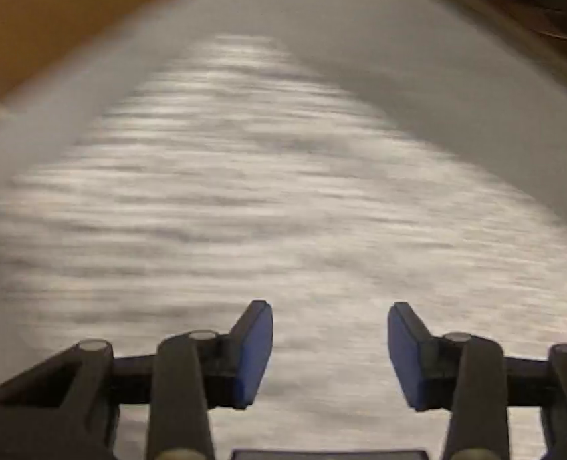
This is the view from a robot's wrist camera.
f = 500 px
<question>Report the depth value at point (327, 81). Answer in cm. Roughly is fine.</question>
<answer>Approx. 36 cm.</answer>
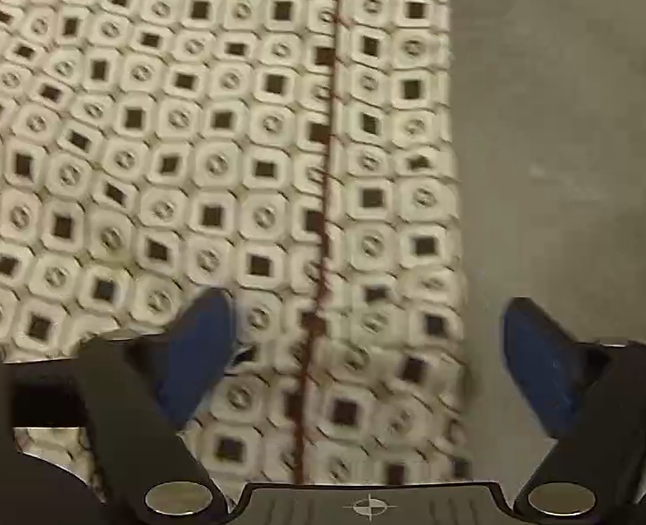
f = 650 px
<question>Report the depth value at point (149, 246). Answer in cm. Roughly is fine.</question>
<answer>Approx. 16 cm.</answer>
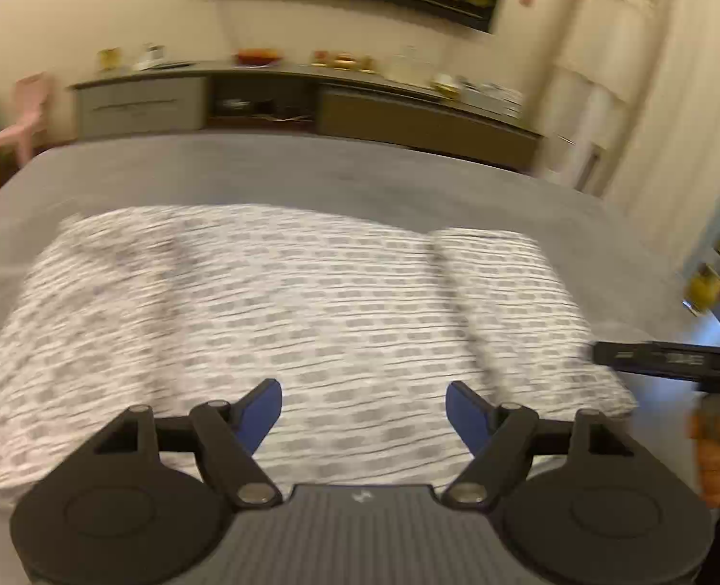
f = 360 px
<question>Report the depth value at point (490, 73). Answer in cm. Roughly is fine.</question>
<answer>Approx. 162 cm.</answer>
